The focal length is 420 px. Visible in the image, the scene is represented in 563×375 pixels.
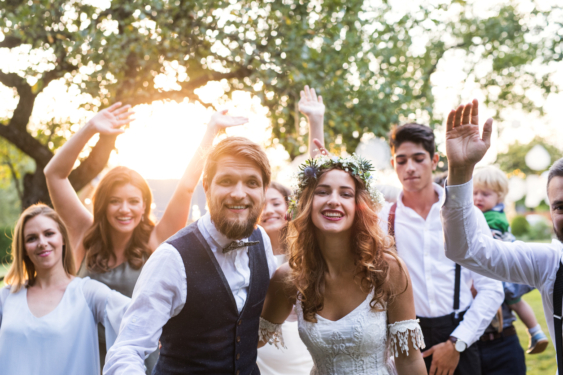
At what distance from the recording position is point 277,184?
4.00 m

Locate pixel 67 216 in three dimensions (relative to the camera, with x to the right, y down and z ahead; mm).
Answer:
(-1784, 243, 3488)

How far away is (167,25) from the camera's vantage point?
598 centimetres

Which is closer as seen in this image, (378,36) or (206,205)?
(206,205)

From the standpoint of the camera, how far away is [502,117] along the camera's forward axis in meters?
16.3

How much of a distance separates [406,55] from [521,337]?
723 centimetres

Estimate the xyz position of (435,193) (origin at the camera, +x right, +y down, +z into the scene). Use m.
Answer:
(1.27, 0.05, 3.46)

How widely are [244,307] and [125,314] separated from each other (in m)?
0.61

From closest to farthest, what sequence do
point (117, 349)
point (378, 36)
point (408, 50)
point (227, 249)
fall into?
point (117, 349) → point (227, 249) → point (378, 36) → point (408, 50)

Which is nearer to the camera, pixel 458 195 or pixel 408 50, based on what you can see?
pixel 458 195

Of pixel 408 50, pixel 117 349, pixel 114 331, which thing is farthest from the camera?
pixel 408 50

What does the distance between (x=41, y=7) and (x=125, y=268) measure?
14.0 feet

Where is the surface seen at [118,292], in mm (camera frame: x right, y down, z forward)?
(-1195, 767, 3070)

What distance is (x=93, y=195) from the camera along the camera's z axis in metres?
3.49

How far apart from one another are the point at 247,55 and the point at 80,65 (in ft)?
8.28

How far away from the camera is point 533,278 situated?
6.75 ft

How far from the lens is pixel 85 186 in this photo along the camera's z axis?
28.5ft

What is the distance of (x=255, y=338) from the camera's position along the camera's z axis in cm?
246

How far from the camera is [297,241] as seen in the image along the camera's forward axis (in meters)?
2.77

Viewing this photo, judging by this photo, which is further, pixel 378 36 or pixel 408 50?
pixel 408 50

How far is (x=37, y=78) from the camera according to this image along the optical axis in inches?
249

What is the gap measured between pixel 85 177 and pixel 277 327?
5.82 meters

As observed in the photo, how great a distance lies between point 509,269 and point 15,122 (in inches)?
323
